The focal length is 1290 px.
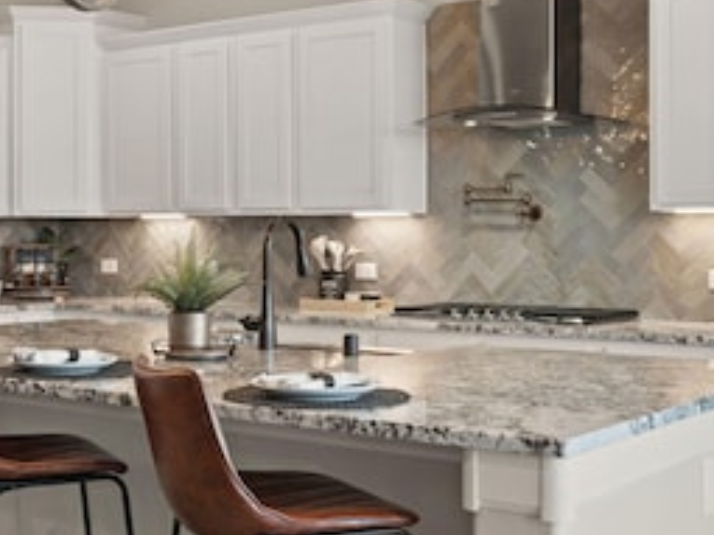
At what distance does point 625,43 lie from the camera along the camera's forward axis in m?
5.41

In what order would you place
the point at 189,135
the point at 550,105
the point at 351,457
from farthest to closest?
1. the point at 189,135
2. the point at 550,105
3. the point at 351,457

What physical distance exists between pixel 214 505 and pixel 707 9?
10.8 ft

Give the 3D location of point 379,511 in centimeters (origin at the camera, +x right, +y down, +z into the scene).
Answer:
(4, 44, 239)

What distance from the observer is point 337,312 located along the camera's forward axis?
5.61 m

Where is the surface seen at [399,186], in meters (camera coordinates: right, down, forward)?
(0.18, -0.36, 5.76)

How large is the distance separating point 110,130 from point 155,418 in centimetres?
449

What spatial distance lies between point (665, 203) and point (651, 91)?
0.43m

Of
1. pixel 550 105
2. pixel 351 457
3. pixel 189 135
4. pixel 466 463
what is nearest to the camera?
pixel 466 463

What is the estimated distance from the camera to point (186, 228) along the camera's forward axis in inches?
265

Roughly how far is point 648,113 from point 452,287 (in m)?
1.17

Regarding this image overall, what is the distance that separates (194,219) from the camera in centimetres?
669

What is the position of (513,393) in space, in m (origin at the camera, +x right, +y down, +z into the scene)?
(0.31, 0.25, 2.67)

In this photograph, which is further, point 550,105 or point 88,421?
point 550,105

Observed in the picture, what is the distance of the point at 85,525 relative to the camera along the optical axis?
3.19 meters

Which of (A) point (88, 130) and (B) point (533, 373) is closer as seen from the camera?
(B) point (533, 373)

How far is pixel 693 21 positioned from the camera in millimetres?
4890

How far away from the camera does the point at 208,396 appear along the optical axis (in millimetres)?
2469

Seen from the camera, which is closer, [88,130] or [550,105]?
[550,105]

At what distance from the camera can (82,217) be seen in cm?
674

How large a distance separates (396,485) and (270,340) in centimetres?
84

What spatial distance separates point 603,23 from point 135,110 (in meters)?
2.38

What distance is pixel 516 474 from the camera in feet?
7.14
